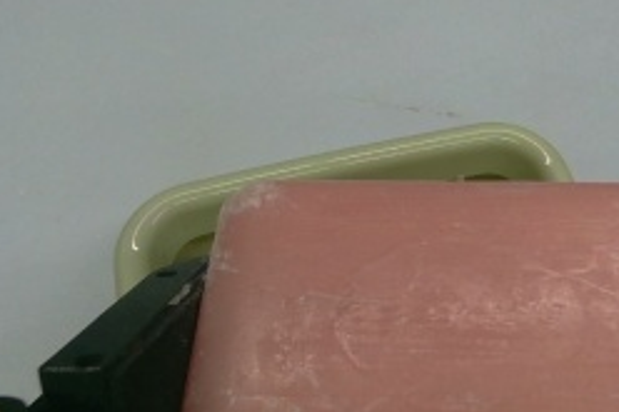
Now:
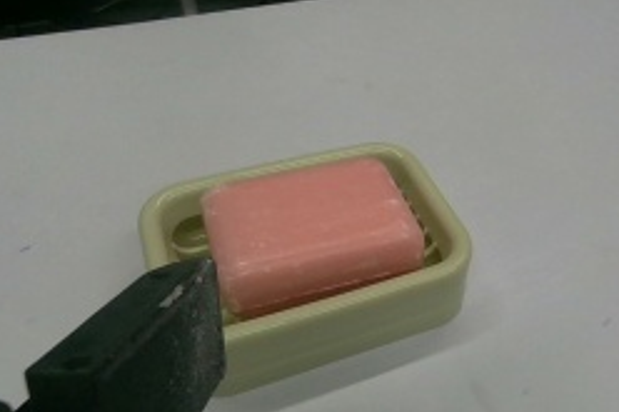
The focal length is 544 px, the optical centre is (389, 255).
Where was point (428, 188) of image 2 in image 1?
hidden
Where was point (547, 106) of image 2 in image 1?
out of view
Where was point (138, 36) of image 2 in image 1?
out of view
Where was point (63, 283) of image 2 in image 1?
[29, 309]
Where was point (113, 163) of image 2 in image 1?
[108, 105]
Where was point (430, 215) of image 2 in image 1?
hidden
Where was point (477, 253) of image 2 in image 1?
out of view
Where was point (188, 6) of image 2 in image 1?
out of view
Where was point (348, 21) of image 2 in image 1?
out of view
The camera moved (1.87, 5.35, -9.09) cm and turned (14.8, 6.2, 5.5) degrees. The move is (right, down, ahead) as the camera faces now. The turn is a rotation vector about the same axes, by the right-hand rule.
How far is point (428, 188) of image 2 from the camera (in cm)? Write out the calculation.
In image 1: hidden, so can't triangulate
Depth by eye ≈ 23.7 cm
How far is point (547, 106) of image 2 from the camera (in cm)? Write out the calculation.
In image 1: out of view, so can't triangulate
Depth by eye ≈ 34.2 cm
